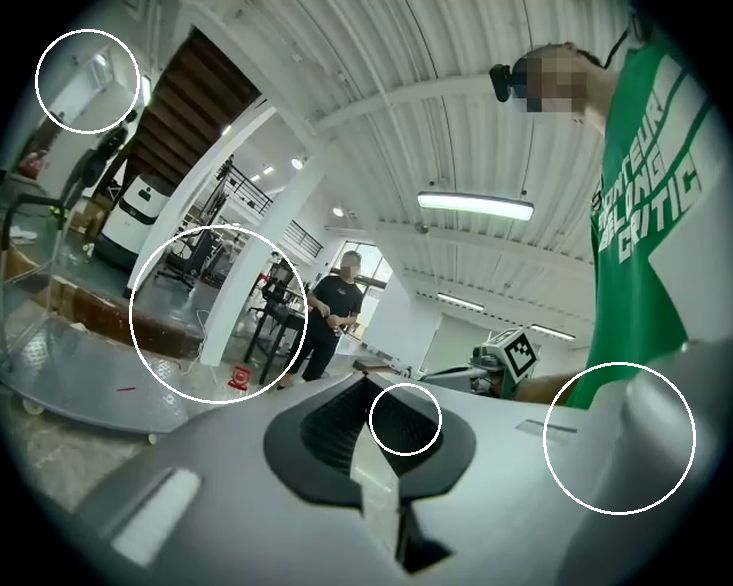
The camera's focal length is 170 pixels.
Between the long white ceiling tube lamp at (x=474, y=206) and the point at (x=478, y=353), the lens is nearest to the point at (x=478, y=353).
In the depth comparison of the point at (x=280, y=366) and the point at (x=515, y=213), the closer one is the point at (x=515, y=213).
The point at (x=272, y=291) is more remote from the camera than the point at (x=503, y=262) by 0.55 meters.
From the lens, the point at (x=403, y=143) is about 1.30 meters away.
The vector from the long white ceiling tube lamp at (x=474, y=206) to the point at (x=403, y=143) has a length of 0.91 meters.
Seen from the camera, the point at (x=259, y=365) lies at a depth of 1.91 meters.
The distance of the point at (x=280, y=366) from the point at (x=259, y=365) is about 0.35 meters.
